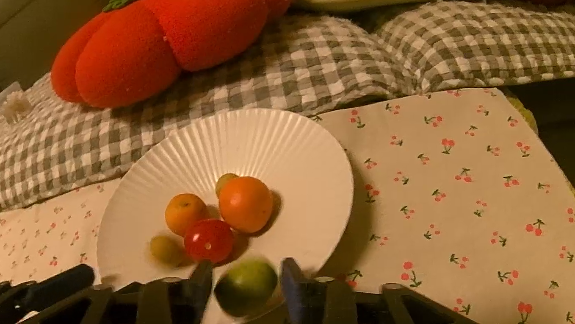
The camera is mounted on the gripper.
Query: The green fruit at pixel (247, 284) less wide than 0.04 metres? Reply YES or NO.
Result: YES.
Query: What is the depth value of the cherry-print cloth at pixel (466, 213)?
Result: 0.196 metres.
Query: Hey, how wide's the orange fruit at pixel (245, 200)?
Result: 0.041 metres.
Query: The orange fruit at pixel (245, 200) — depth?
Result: 0.228 metres.
